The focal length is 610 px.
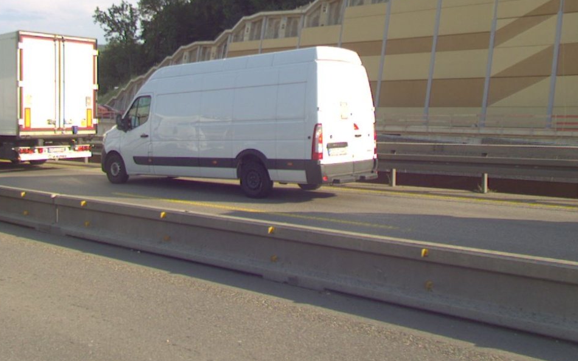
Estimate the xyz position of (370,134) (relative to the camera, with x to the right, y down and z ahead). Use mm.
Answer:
(1548, -854, 11695)

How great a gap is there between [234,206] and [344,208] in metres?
1.88

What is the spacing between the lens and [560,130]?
4354 centimetres

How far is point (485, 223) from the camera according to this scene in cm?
897

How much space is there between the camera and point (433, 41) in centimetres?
5348

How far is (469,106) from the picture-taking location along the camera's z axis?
51.3 metres

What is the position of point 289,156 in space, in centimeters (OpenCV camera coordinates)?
(1, -43, 1084)

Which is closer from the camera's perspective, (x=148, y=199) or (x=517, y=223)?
(x=517, y=223)

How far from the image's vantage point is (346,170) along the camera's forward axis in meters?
11.0

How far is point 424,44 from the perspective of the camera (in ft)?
177

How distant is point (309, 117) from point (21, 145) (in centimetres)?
1024

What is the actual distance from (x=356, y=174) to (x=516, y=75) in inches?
1668

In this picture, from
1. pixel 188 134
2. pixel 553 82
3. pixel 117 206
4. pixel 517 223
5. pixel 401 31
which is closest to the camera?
pixel 517 223

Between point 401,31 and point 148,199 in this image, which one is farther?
point 401,31

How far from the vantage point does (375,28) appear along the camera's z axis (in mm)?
57011

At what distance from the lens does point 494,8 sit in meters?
50.5

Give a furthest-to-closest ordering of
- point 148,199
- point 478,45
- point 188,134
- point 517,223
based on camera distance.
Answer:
1. point 478,45
2. point 188,134
3. point 148,199
4. point 517,223

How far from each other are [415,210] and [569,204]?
9.48ft

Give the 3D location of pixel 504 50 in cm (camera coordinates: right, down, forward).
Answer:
(1739, -1029, 4991)

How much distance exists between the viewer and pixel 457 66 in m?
52.1

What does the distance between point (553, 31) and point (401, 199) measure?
42.3 metres

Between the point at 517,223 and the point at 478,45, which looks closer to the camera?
the point at 517,223

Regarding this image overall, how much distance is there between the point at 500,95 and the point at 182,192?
1668 inches
